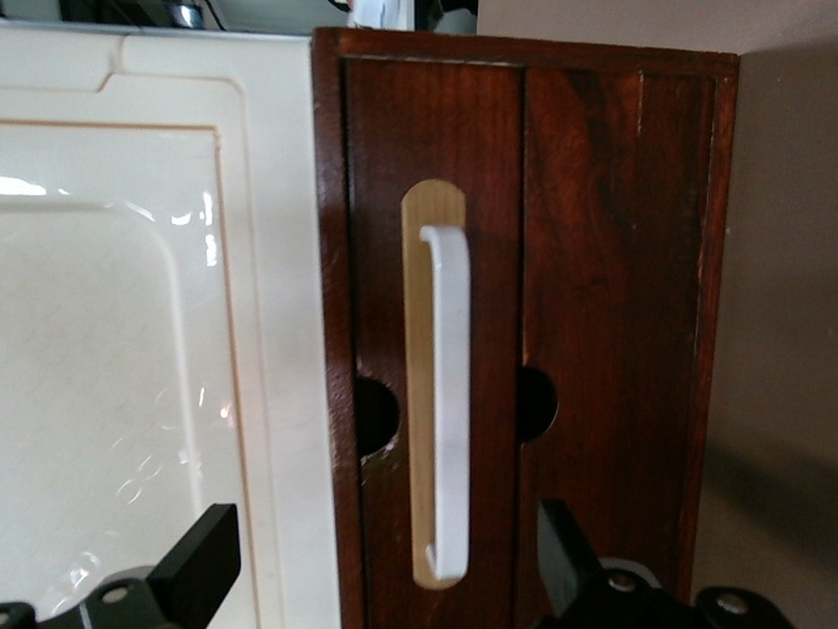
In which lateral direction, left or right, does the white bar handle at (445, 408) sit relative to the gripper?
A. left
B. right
B
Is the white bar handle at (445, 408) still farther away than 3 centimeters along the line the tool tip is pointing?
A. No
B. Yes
B
